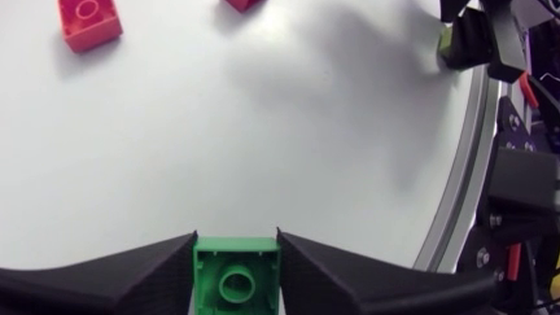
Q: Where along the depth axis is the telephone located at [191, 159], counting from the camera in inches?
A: No telephone visible
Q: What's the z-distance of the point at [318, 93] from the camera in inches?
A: Approximately 7.1 inches
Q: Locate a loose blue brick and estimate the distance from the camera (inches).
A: Not in view
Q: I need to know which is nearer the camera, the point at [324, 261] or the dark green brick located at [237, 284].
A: The point at [324, 261]
